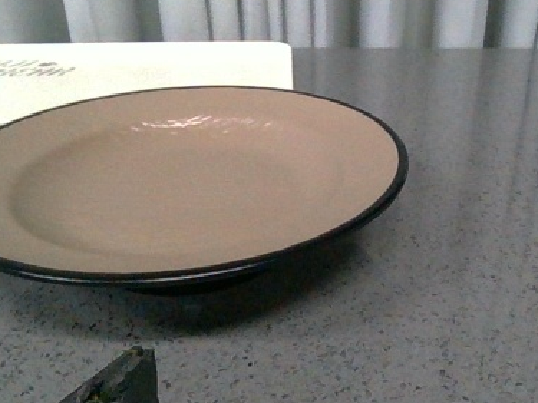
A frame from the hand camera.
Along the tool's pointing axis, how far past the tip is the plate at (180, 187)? roughly 21.9 centimeters
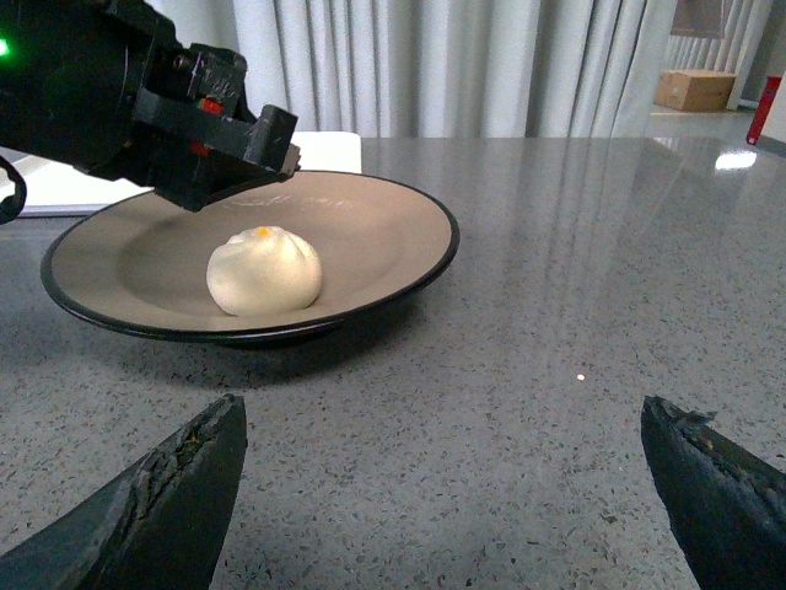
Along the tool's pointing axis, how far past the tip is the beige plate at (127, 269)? roughly 17.3 centimeters
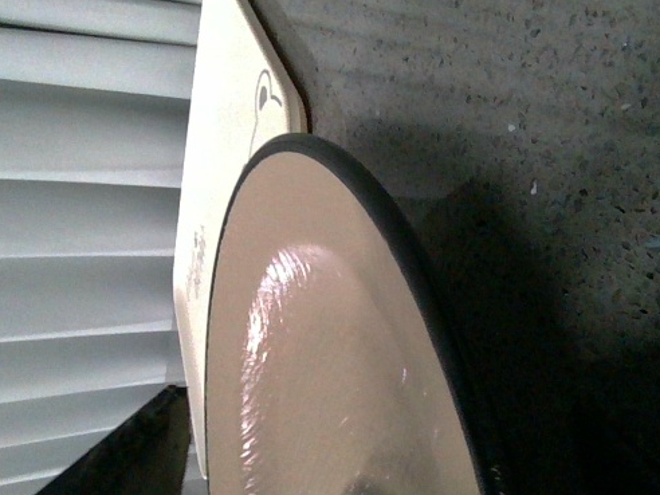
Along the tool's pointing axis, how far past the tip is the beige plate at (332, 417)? roughly 6.8 centimeters
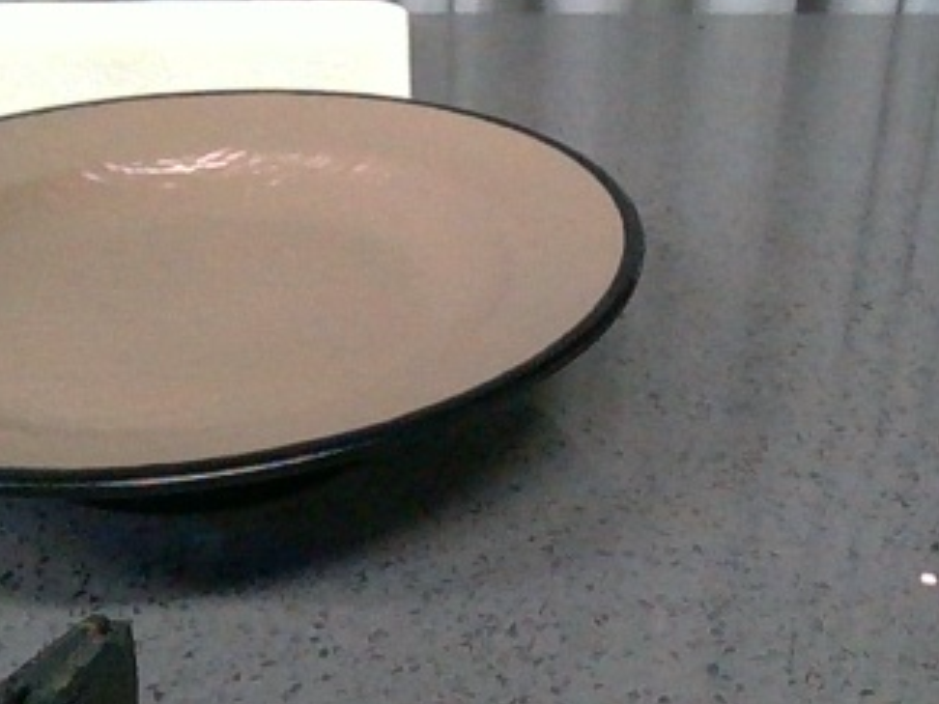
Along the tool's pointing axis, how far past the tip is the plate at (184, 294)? roughly 21.9 centimeters
